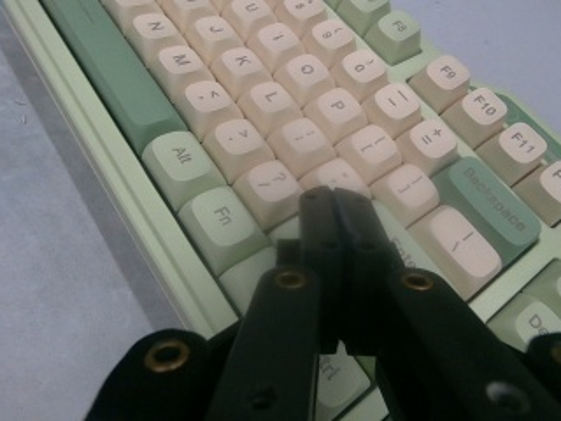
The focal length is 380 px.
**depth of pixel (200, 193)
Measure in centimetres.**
11.2 centimetres

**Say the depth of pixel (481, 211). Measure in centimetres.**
11.7 centimetres

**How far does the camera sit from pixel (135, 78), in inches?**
5.0 inches

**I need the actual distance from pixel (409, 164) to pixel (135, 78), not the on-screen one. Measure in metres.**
0.094 metres

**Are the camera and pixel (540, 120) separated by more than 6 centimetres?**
Yes

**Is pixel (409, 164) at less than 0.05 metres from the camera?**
No

